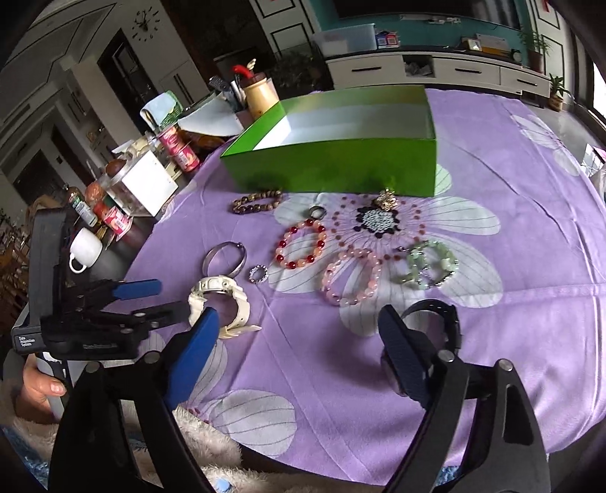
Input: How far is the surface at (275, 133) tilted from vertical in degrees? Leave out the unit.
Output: 2
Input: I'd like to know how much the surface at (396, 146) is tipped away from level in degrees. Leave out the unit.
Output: 89
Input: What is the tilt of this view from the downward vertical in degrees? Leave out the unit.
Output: 42
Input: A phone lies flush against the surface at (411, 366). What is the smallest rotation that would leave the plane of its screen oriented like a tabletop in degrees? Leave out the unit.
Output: 65
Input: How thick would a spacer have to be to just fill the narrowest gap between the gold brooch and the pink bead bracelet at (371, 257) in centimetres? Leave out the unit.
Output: 5.4
